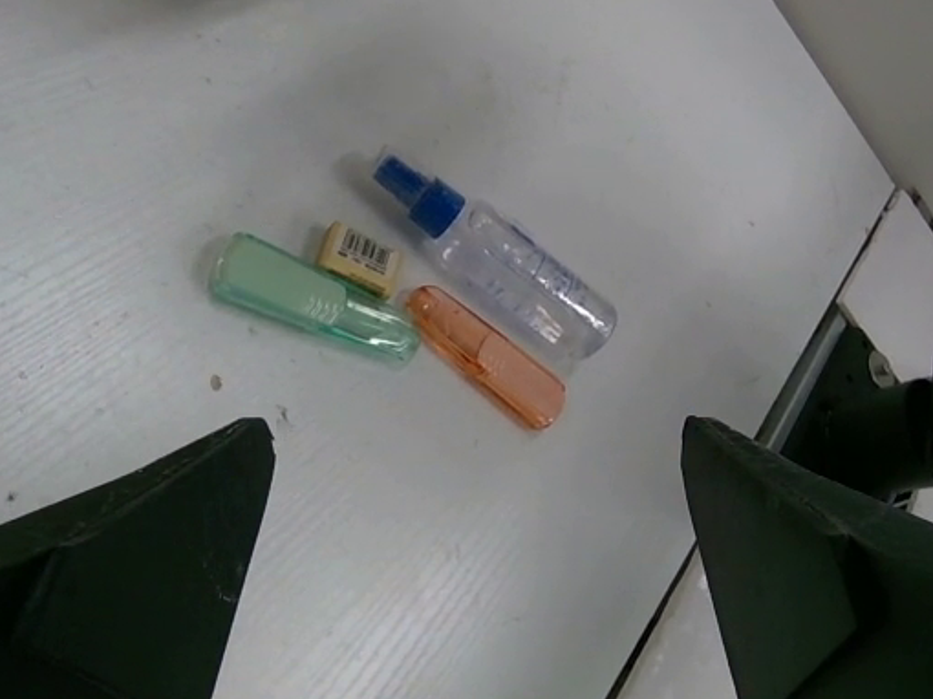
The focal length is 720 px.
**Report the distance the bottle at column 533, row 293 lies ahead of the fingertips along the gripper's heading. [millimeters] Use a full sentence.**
The fingertips would draw even with the bottle at column 533, row 293 after a forward move of 144 mm.

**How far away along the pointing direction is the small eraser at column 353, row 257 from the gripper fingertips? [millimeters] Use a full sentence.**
The small eraser at column 353, row 257 lies ahead of the gripper tips, along the gripper axis, by 131 mm.

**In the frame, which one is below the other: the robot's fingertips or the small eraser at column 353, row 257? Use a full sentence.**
The robot's fingertips appear below the small eraser at column 353, row 257 in the frame.

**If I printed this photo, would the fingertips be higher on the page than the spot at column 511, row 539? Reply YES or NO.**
YES.

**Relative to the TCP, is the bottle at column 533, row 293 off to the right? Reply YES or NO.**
YES

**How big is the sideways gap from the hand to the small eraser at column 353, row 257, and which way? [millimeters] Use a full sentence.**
The left-right offset of the small eraser at column 353, row 257 with respect to the end effector is 52 mm left.

